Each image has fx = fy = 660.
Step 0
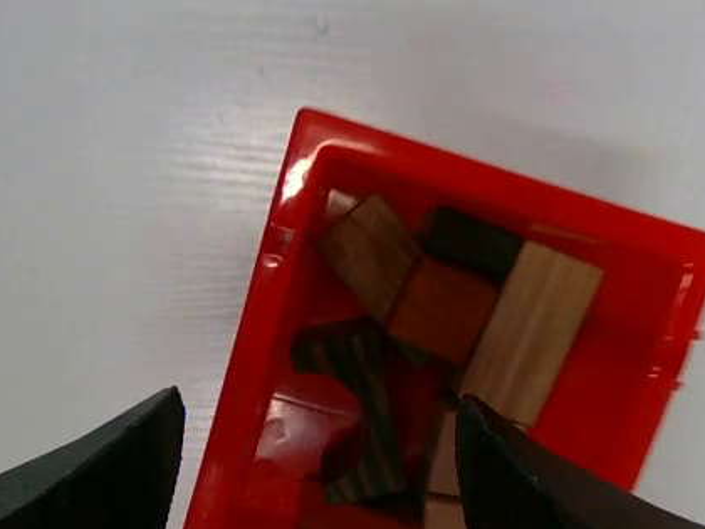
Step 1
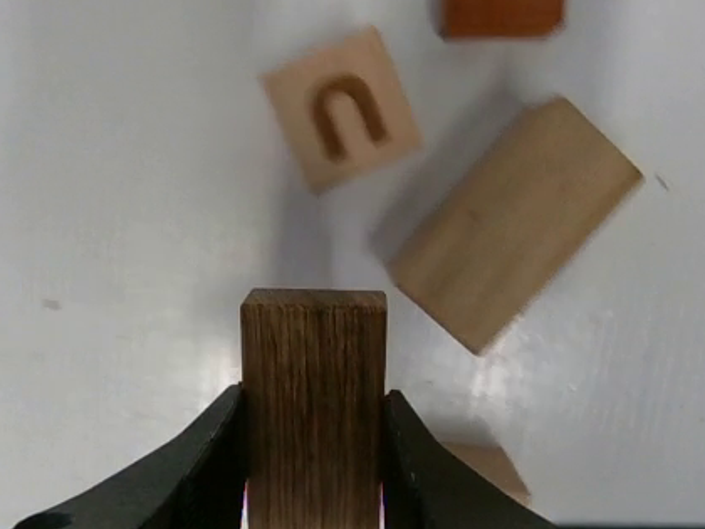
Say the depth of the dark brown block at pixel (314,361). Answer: approximately 13.4 cm
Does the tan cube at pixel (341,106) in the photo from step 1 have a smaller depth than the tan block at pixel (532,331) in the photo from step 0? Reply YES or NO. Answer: YES
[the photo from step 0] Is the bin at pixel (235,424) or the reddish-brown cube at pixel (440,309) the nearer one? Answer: the bin
